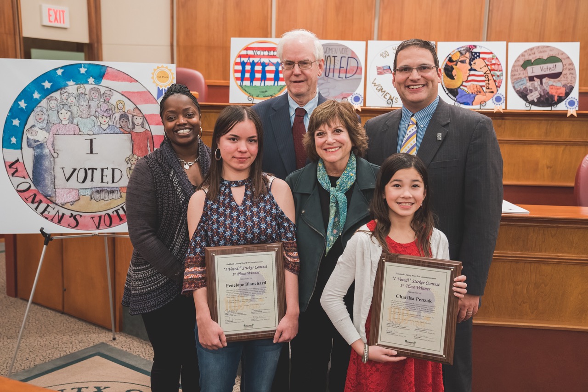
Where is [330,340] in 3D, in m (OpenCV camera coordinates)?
(0.14, 0.55, 1.73)

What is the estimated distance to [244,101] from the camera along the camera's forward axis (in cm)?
460

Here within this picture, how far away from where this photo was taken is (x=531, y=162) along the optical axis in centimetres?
424

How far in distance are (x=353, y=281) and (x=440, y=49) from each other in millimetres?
3887

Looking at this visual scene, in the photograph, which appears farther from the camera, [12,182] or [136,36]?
[136,36]

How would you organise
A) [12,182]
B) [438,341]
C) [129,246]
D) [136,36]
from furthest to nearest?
[136,36], [129,246], [12,182], [438,341]

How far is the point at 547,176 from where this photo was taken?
14.0 feet

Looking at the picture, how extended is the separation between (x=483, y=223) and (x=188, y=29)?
5097mm

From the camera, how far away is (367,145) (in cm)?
178

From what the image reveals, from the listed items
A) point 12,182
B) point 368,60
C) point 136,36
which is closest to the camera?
point 12,182

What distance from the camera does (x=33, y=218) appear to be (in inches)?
96.2

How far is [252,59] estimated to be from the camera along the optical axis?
4746mm

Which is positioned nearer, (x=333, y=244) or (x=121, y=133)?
(x=333, y=244)

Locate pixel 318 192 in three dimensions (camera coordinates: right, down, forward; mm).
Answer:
(86, -13, 1637)

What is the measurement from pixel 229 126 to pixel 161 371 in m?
1.06

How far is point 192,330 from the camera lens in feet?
6.32

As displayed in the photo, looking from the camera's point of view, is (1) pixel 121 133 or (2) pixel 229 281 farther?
(1) pixel 121 133

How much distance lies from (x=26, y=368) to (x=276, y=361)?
1995 millimetres

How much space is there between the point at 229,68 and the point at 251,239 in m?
4.53

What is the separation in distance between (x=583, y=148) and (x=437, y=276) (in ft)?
11.7

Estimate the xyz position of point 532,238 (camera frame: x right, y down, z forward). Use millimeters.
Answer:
(1139, 202, 2180)

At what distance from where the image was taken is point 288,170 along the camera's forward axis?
200 cm

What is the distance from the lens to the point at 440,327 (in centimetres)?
138
